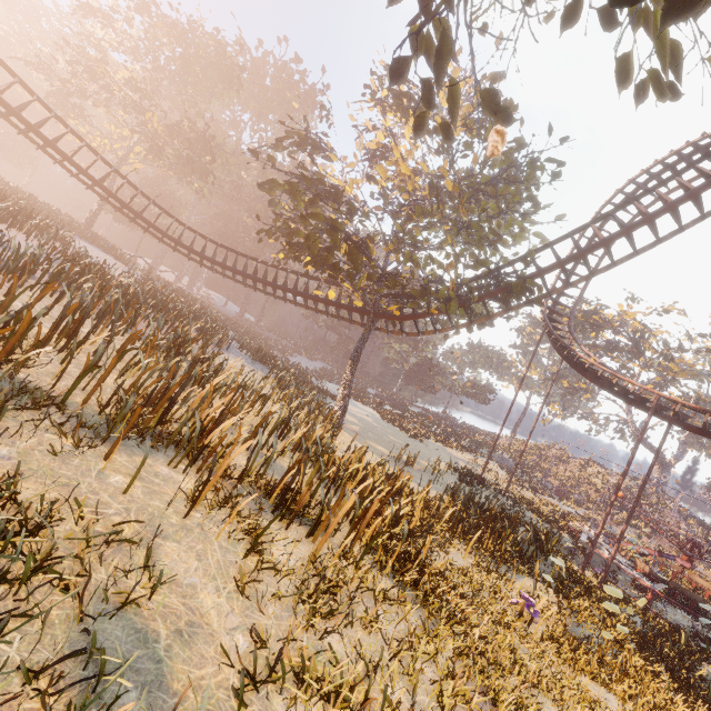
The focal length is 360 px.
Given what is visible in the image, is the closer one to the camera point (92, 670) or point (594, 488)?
point (92, 670)

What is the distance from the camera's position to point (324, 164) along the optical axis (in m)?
72.8

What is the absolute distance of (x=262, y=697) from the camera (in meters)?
3.05

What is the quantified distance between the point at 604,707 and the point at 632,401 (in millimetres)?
14901

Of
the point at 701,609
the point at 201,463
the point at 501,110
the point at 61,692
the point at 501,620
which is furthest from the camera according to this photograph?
the point at 701,609

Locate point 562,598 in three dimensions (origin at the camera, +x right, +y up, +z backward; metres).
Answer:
(6.48, -7.59, -11.12)

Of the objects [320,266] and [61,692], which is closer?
[61,692]

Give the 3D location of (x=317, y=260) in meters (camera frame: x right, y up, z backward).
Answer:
(-1.85, 4.58, -17.12)

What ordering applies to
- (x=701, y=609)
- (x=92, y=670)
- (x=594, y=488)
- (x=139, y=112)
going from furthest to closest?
(x=594, y=488)
(x=139, y=112)
(x=701, y=609)
(x=92, y=670)

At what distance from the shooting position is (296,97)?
53500 mm

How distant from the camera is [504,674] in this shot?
19.2ft

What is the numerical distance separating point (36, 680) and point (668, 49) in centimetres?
660

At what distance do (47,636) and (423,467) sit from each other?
22538 millimetres

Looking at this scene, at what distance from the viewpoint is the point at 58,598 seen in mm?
2795

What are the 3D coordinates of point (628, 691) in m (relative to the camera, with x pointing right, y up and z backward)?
(5.72, -7.05, -7.46)

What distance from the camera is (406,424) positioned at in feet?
122

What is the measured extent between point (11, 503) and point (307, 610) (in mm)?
3386

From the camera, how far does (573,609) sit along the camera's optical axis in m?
10.6

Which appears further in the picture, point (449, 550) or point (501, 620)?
point (449, 550)

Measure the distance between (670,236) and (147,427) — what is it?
20113 mm

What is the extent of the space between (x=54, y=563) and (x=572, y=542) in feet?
85.1

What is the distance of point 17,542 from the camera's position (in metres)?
3.01

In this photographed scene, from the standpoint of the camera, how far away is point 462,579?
33.2 ft
